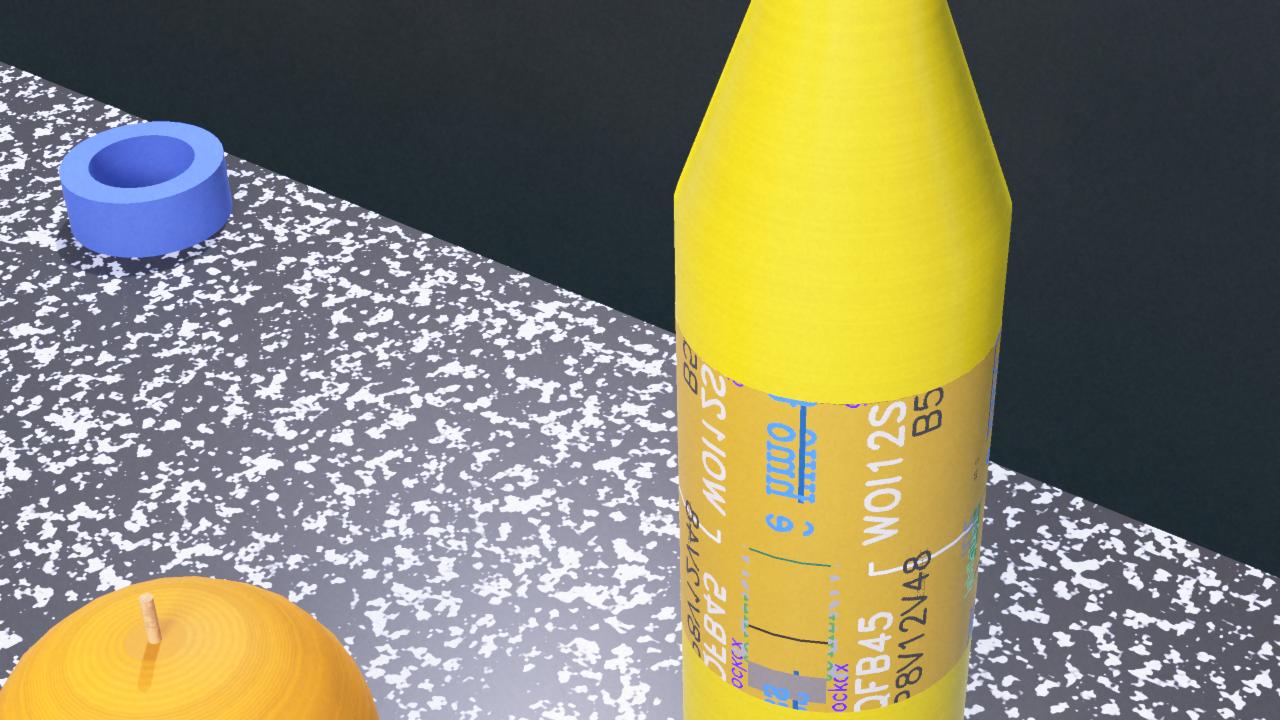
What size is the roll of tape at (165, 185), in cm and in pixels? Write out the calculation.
Actual size ≈ 4.8 cm
Edge pixels: (65, 202), (227, 175)
Size in pixels = √((227 − 65)² + (202 − 175)²) = 164 px
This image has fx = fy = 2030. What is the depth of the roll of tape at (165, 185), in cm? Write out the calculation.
Depth = focal length × actual size / size in pixels = 2030 × 4.8 / 164 = 59.4 cm
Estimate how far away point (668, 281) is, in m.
1.017
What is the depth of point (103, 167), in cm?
62.7
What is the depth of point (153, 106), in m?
1.219
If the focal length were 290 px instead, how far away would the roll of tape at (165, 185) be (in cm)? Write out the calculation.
Depth = focal length × actual size / size in pixels = 290 × 4.8 / 164 = 8.5 cm
